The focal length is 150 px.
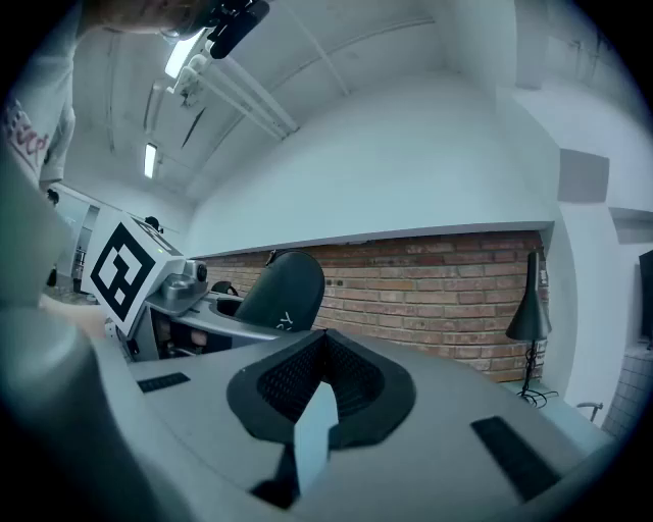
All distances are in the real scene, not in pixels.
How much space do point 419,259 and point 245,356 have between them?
2.634 feet

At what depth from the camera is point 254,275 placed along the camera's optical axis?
1345 millimetres

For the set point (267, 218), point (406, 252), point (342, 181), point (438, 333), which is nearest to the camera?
point (438, 333)

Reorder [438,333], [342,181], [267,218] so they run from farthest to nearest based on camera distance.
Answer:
1. [267,218]
2. [342,181]
3. [438,333]

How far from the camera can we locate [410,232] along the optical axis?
676mm

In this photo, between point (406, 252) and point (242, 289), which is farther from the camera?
point (242, 289)

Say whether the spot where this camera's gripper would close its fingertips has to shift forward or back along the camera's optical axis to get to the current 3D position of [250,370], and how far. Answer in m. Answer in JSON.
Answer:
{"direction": "back", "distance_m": 0.054}

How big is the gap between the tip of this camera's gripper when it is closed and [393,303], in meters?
0.706

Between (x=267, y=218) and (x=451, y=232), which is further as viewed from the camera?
(x=267, y=218)

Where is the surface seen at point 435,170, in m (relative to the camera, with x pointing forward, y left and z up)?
(0.643, -0.564, 0.445)

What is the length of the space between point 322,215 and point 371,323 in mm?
693

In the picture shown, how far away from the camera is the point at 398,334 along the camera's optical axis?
65.0 centimetres

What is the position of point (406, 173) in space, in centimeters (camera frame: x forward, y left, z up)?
(72.8, -43.6, 45.0)

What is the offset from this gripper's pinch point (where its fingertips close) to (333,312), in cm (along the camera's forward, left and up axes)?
(74.8, -4.4, -27.1)

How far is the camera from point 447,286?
23.39 inches

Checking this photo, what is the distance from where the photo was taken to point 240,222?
5.090 feet

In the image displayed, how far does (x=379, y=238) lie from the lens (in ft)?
2.548

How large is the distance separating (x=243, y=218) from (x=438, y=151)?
178.3 centimetres

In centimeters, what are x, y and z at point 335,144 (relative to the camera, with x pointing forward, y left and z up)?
(114.0, -7.3, 95.2)

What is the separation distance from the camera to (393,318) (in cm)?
68.3

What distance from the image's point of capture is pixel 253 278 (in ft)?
4.403

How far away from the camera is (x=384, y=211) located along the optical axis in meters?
0.743

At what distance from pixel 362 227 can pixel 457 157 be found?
2.181 feet

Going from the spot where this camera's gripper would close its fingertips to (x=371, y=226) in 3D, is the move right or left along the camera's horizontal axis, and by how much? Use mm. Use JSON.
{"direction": "right", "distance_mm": 237}

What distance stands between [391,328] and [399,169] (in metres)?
0.851

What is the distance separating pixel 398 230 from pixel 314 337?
705mm

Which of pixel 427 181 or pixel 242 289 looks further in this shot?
pixel 242 289
